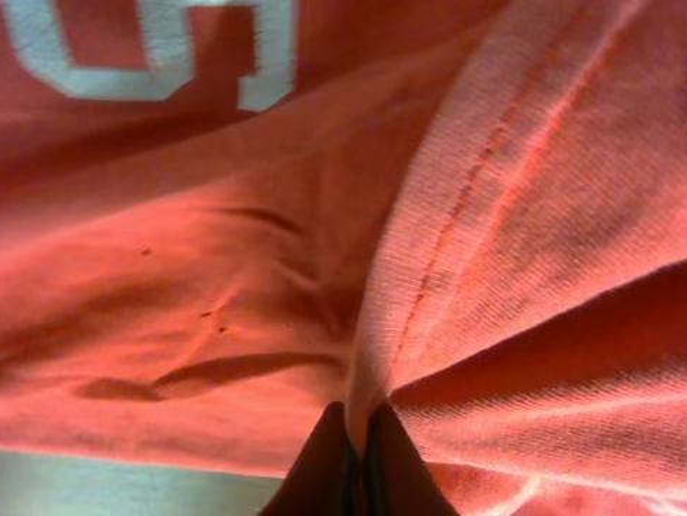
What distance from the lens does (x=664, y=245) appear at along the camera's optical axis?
0.106 metres

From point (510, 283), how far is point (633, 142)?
4.0 cm

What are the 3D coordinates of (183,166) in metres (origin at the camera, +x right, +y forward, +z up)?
(-0.038, 0.113, 0.022)

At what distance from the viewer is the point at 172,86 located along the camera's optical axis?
106 millimetres

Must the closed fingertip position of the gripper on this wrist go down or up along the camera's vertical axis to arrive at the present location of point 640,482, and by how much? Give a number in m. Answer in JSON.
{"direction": "down", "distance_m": 0.034}

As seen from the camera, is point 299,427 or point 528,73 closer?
point 528,73

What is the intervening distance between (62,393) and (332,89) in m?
0.135

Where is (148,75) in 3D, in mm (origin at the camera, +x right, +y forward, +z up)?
(-44, 105, 41)

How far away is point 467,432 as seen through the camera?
0.128 m

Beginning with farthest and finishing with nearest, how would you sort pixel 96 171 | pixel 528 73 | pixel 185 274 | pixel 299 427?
pixel 299 427 > pixel 185 274 > pixel 96 171 > pixel 528 73

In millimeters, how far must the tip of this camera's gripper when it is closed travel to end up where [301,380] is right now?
55

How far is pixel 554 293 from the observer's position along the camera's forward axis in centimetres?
11.1

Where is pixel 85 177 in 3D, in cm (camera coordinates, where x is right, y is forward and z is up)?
(-6.3, 11.4, 2.0)

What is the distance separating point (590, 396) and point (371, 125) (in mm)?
91

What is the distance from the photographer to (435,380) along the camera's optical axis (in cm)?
12.6

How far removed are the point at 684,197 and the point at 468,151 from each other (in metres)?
0.050

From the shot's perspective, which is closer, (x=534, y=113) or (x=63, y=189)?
(x=534, y=113)

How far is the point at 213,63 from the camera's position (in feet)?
0.340

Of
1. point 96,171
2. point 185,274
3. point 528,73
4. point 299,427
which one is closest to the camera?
point 528,73

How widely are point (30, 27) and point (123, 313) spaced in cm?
7.7

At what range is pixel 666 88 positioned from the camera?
0.308ft

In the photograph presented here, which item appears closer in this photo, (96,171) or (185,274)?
(96,171)

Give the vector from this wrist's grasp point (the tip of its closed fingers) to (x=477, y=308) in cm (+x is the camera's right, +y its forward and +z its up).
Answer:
(3.0, 1.7, 2.2)

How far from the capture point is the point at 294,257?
0.431 ft

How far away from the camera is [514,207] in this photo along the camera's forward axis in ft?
0.337

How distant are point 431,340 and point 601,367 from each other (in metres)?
0.047

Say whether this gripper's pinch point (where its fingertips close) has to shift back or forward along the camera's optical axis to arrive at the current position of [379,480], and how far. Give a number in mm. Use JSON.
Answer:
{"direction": "back", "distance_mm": 32}
